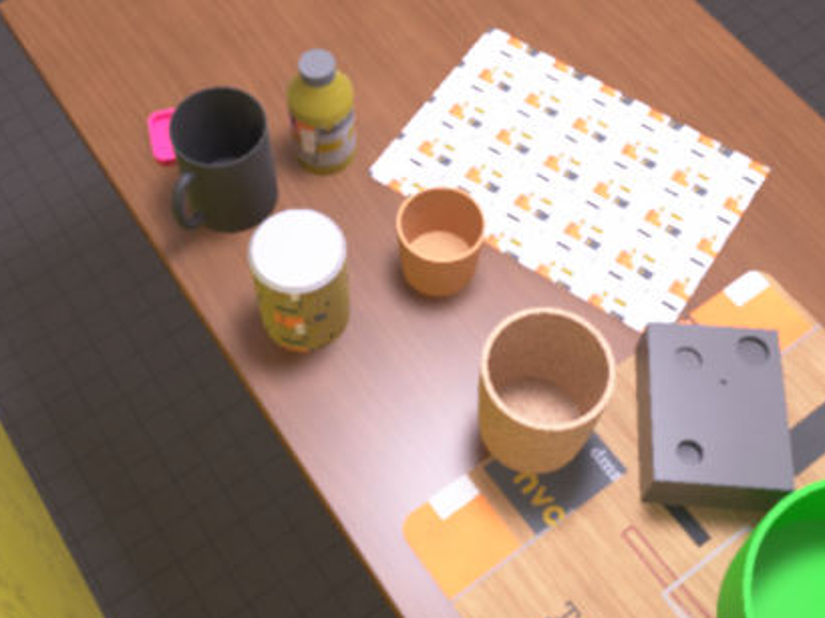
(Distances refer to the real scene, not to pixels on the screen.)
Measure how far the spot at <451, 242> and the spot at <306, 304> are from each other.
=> 176 mm.
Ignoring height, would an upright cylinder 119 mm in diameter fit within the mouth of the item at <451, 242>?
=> No.
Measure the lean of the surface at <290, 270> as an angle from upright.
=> 90 degrees.
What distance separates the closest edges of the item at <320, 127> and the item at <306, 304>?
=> 103 mm.
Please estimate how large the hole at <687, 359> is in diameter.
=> 22 mm.
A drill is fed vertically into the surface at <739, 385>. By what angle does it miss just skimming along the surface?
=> 90 degrees.
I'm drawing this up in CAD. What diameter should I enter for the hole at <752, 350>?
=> 26 mm.
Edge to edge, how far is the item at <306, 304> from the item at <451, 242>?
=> 49 mm.
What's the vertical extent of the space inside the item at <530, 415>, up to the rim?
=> 105 mm.
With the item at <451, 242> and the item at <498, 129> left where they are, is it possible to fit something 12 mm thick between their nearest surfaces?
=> No.
